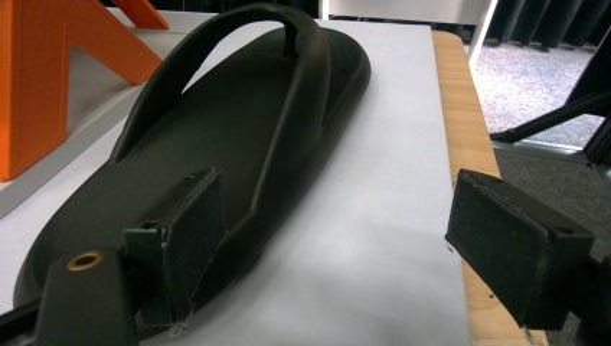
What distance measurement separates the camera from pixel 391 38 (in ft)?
1.091

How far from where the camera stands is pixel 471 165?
0.700 ft

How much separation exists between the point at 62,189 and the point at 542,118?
4.090 ft

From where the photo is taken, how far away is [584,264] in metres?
0.064

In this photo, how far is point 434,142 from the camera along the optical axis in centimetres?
20.7

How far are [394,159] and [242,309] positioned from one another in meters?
0.123

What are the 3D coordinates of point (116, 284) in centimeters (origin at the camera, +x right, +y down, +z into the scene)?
(-3.3, 1.9, 5.4)

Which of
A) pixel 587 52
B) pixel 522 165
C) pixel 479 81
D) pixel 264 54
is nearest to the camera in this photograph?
pixel 264 54

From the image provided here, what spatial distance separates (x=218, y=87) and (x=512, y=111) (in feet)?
4.606

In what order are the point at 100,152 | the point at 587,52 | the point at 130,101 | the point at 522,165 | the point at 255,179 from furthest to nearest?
the point at 587,52 > the point at 522,165 > the point at 130,101 > the point at 100,152 > the point at 255,179

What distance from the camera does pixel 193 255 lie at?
76mm

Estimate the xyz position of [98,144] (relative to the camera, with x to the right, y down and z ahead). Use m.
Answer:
(-0.135, -0.019, 0.204)

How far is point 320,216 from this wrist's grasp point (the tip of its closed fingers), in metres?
0.050

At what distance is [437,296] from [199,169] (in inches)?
4.79

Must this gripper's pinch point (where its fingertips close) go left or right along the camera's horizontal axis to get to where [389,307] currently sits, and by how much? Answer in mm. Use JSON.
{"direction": "right", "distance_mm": 26}

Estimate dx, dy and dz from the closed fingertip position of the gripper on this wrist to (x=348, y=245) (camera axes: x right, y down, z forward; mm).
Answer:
(12, 26, 36)

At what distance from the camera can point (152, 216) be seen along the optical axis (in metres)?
0.069

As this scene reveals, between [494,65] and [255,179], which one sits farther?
[494,65]

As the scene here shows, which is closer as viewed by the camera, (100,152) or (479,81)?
(100,152)

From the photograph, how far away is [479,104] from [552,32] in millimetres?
1914

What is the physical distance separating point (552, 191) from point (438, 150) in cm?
106.2

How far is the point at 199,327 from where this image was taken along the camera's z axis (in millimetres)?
121

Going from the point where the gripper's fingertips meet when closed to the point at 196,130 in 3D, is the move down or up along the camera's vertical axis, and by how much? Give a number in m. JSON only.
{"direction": "up", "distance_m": 0.033}

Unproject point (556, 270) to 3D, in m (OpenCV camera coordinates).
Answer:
(0.053, 0.020, 0.065)

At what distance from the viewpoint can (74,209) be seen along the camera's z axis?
0.441ft

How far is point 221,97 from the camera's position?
203mm

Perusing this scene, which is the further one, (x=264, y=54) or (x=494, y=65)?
(x=494, y=65)
